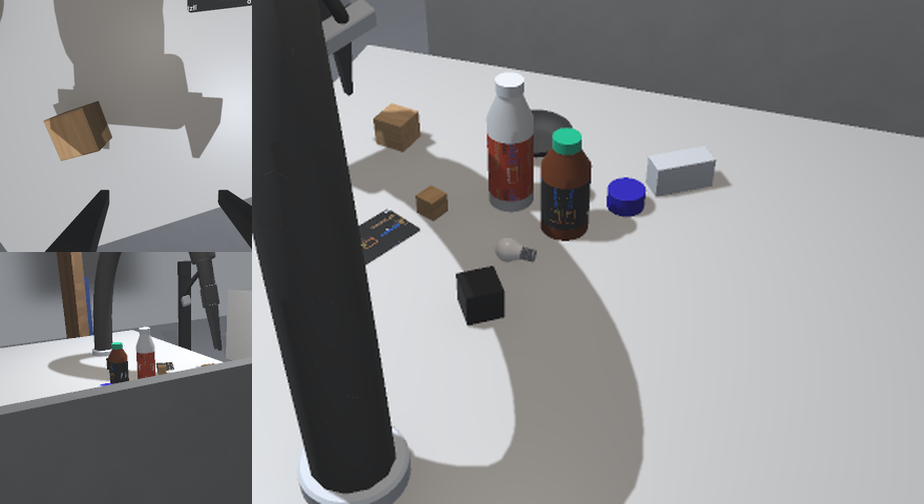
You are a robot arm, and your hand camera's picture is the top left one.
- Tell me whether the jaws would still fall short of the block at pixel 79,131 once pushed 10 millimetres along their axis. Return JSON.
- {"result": true}
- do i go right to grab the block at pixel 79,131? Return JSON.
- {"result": false}
